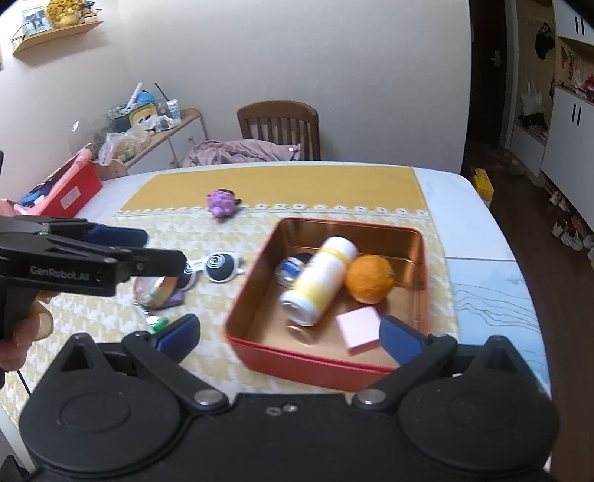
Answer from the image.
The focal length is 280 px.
width of the white bottle, in centimetres? Around 4.4 cm, I'd say.
how long is the thing, the white bottle
In centimetres, please. Around 11.4 cm long.
How wide do my fingers need to spread to hold the purple plush toy, in centimetres? 5.3 cm or so.
